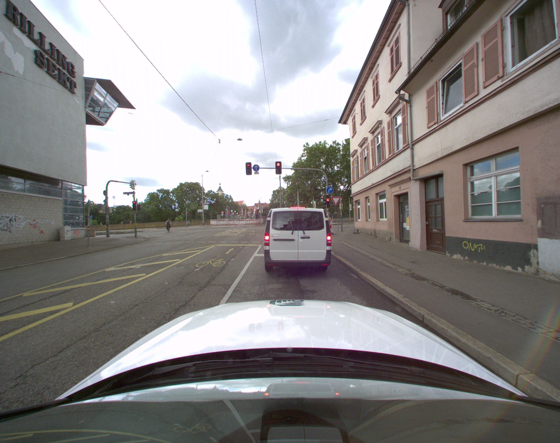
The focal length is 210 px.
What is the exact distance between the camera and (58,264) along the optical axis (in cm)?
807

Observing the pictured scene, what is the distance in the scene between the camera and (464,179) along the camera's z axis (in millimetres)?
6855

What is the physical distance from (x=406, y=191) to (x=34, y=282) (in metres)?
13.5

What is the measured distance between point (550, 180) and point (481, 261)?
2686mm

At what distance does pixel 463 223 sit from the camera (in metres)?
6.90

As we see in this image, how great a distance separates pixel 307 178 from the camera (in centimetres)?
4125

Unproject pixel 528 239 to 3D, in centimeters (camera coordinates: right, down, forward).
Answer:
(590, 45, 506)

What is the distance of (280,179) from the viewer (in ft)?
151

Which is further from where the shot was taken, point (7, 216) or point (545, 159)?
point (7, 216)

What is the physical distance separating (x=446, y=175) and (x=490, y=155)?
1.55m

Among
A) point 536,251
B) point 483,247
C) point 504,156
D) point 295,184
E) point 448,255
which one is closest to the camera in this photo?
point 536,251

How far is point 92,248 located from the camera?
41.4 feet

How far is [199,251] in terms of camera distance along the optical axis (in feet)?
31.8

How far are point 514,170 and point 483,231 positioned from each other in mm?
1791

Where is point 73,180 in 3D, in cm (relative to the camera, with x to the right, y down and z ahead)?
(-1673, -310, 1670)

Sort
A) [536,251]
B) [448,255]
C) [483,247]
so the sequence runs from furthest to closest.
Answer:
[448,255] > [483,247] > [536,251]

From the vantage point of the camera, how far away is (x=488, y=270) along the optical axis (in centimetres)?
555

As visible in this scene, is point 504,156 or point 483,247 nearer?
point 504,156

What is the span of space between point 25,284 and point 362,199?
17406mm

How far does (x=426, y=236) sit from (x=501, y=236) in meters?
3.35

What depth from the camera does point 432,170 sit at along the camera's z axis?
26.9 ft

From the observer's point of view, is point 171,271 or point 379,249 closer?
point 171,271

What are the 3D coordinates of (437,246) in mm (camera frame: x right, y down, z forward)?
(6158, 1026, 8385)
